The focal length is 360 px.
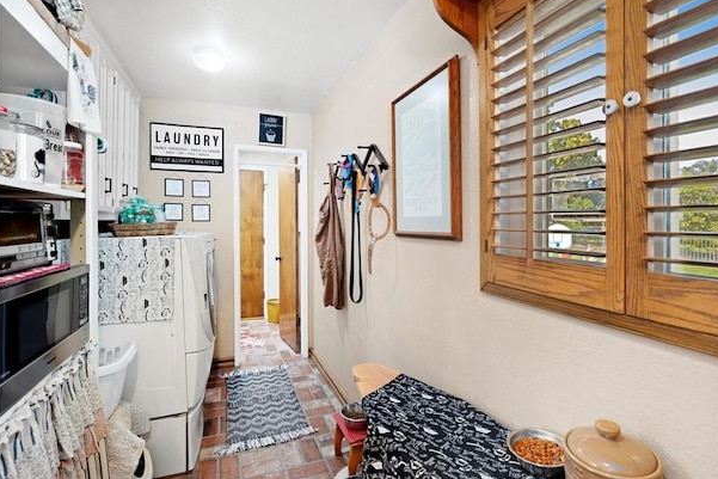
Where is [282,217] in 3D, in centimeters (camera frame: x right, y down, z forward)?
(-92, -26, 431)

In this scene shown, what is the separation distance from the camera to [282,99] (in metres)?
3.33

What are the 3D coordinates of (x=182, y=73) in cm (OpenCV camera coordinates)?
(-136, -128, 273)

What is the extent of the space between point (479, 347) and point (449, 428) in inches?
12.2

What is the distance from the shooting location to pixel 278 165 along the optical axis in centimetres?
393

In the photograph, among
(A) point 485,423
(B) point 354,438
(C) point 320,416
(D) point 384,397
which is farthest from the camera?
(C) point 320,416

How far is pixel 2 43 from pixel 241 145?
8.44 ft

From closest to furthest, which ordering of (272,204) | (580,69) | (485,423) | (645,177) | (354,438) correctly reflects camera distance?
(645,177)
(580,69)
(485,423)
(354,438)
(272,204)

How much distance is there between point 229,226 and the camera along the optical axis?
142 inches

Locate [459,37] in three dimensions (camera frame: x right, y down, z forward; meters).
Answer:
(0.40, -0.81, 1.43)

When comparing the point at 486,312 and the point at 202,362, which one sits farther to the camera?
the point at 202,362

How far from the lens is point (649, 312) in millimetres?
779

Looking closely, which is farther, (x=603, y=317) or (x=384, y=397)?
(x=384, y=397)

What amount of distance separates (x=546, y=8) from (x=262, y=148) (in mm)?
3043

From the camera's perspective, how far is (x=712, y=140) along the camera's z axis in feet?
2.32

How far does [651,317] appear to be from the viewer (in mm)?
776

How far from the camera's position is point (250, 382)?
126 inches

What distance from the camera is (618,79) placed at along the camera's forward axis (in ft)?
2.71

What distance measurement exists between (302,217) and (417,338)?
2.35 m

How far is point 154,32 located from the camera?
213 centimetres

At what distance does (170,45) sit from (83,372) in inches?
79.2

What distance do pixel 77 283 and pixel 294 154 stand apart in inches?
109

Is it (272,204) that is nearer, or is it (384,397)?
(384,397)
